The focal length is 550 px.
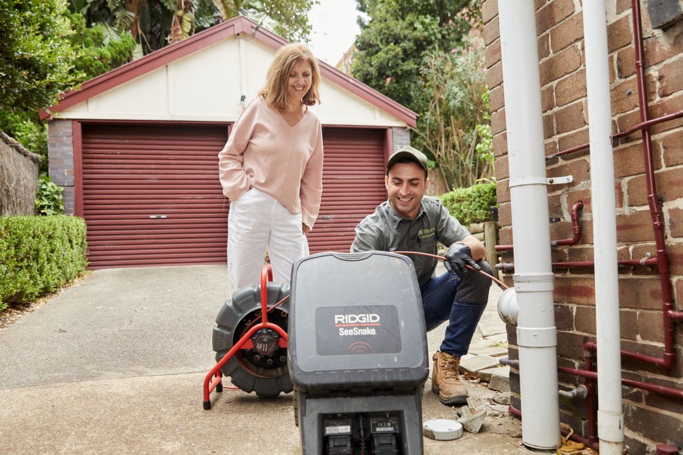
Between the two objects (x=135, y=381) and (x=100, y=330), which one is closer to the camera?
(x=135, y=381)

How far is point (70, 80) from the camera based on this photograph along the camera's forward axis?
7.20m

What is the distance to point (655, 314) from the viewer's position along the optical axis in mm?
1734

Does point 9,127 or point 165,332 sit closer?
point 165,332

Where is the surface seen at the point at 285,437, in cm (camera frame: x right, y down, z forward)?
(-22, 84, 220)

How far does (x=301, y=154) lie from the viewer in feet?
9.95

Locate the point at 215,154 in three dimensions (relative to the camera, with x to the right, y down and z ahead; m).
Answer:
(-2.29, -1.32, 10.04)

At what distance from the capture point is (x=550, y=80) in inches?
83.7

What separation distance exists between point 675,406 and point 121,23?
17.5 metres

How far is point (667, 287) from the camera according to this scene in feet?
5.46

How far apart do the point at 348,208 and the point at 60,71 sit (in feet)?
18.9

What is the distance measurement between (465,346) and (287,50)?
1.76 meters

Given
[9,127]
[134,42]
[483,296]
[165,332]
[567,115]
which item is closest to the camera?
[567,115]

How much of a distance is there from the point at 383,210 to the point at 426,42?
1444cm

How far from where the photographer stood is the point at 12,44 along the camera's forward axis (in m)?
5.70

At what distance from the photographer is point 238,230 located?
2953 mm

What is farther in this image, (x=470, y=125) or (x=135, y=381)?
(x=470, y=125)

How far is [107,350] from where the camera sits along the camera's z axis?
3846 millimetres

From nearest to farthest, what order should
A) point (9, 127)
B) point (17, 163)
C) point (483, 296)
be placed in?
point (483, 296)
point (17, 163)
point (9, 127)

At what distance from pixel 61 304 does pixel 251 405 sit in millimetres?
3963

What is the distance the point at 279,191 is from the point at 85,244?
22.6ft

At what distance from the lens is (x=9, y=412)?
2.58m

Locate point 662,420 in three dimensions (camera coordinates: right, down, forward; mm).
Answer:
(1009, 608, 1731)
